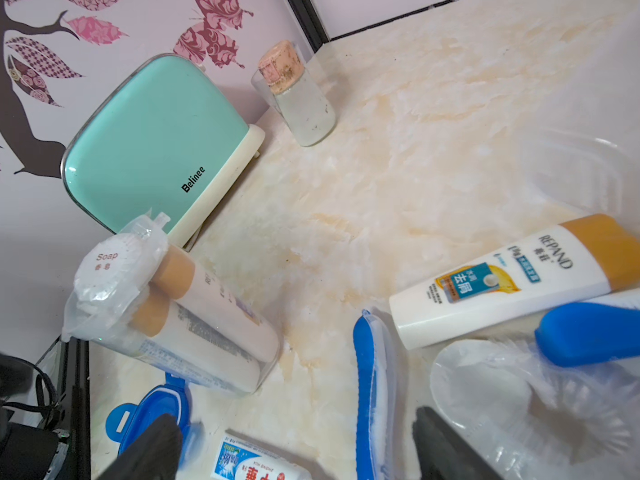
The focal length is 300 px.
In gripper coordinates, the offset from the fingertips to the bottle at pixel [584, 257] is 0.14 m right, 0.02 m up and 0.07 m forward.
